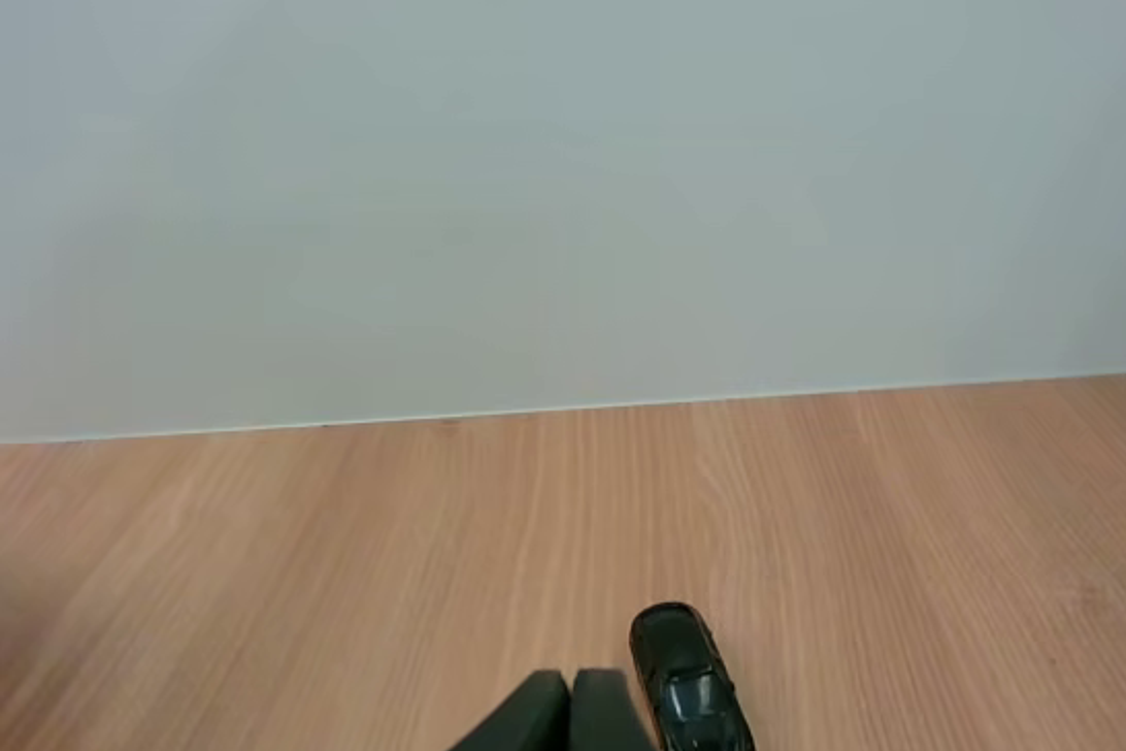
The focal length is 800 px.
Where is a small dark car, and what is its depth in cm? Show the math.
Position in the image: (704, 729)
Edge pixels: (649, 707), (731, 680)
Size in the image = √((731 - 649)² + (707 - 680)²) = 86 px
Physical size ≈ 2.8 cm
Distance from the camera = focal length × physical size / size in the image = 800 × 2.8 / 86 = 26.0 cm
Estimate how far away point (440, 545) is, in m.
0.350
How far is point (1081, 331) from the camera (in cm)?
42.2
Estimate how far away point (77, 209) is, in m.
0.367
